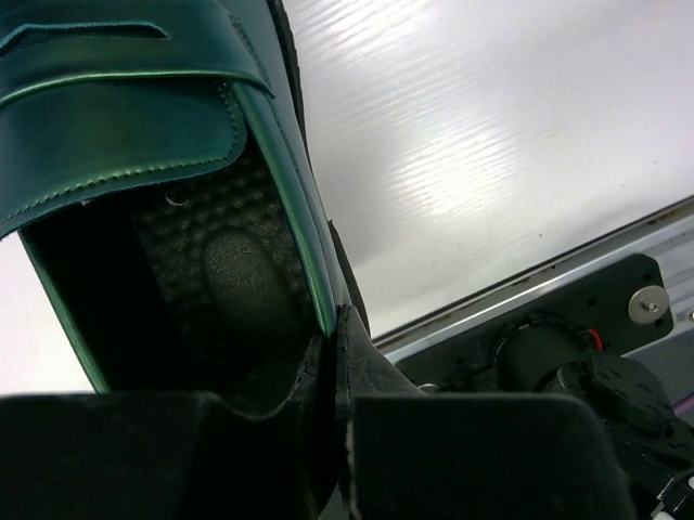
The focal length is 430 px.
Input: Looking at this photo, what's the depth of point (114, 141)?
Output: 85 mm.
Input: Which has more distance from the camera: point (553, 405) or point (25, 189)?
Output: Point (25, 189).
Input: Say the depth of point (60, 373).
Output: 311 mm.
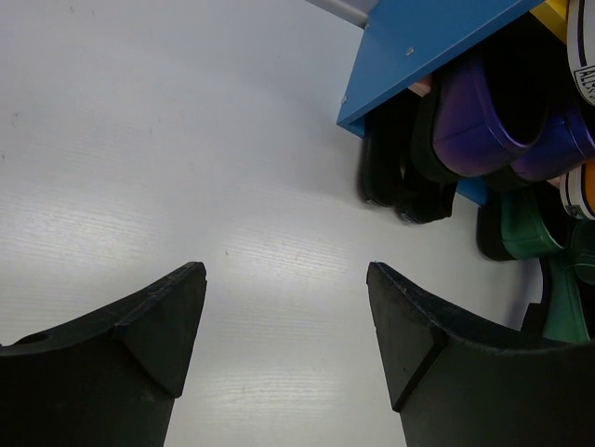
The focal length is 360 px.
Input: Looking at this photo, what's the depth of point (442, 203)?
Output: 463 mm.
Input: Which has more distance from the camera: point (493, 311) or point (442, 160)?
Output: Point (493, 311).
Input: Say the depth of point (105, 155).
Output: 372 mm.
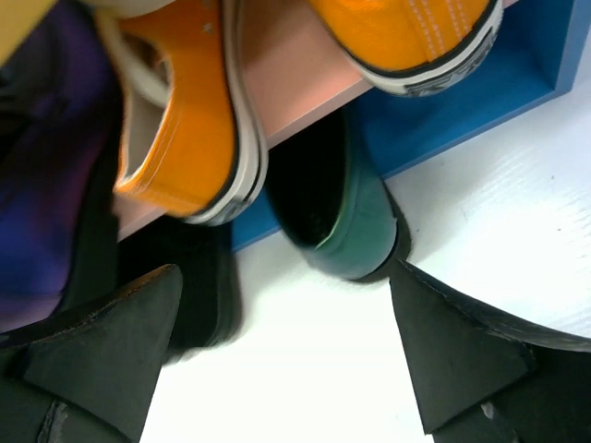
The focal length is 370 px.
Input: Looking at this photo, what's the depth of point (439, 428)?
Output: 100 mm.
Input: Which has more distance from the camera: point (554, 318) or point (408, 394)?
Output: Point (408, 394).
Input: Say the depth of point (399, 247).
Output: 277 mm.
